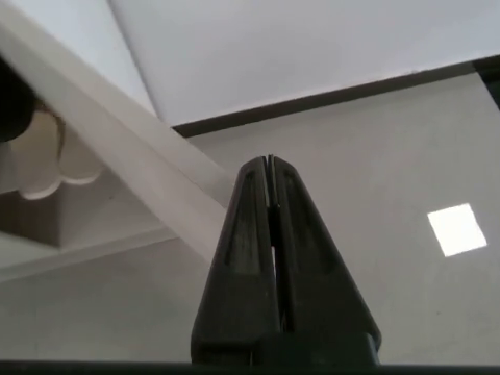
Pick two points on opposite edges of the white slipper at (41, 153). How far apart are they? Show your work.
Actual size ~ 7.9 cm
Endpoints: (13, 160), (58, 150)
Size in pixels = sqrt((58 - 13)**2 + (160 - 150)**2) = 46 px
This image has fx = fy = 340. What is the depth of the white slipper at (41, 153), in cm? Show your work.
Depth = focal length * actual size / size in pixels = 340 * 7.9 / 46 = 58.4 cm
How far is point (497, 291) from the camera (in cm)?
92.5
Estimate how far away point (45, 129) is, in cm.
59.6
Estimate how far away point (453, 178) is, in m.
0.995
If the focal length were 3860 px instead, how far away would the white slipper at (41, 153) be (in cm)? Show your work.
Depth = focal length * actual size / size in pixels = 3860 * 7.9 / 46 = 662.9 cm
